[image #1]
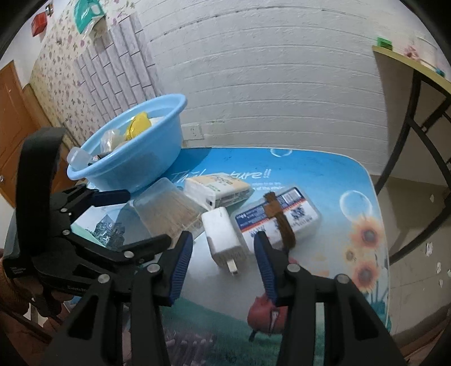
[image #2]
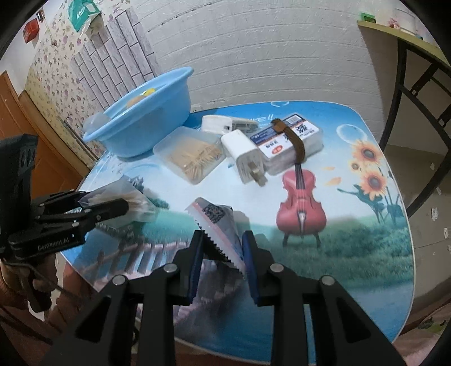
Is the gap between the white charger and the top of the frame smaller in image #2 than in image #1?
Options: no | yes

yes

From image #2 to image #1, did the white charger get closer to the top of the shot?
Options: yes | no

no

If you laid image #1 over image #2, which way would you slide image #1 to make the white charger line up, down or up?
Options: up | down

up

